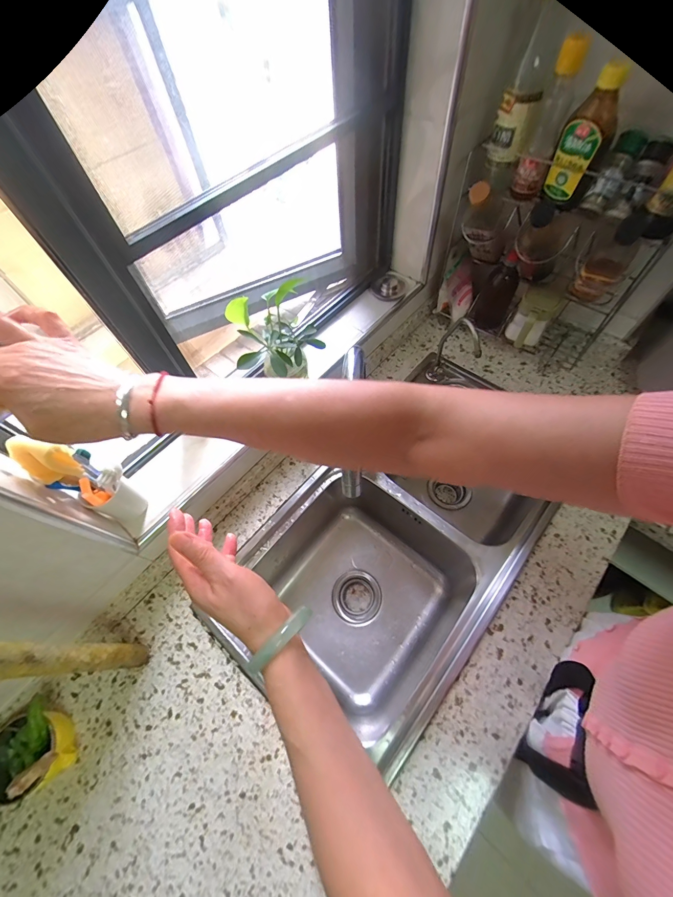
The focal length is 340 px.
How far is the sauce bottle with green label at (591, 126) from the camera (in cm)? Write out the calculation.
Edges: (625, 61), (554, 204)
Actual span ≈ 24.0 cm
Apparent span = √((625 - 554)² + (204 - 61)²) = 160 px
Depth = focal length · actual span / apparent span = 340 · 24.0 / 160 = 51.0 cm
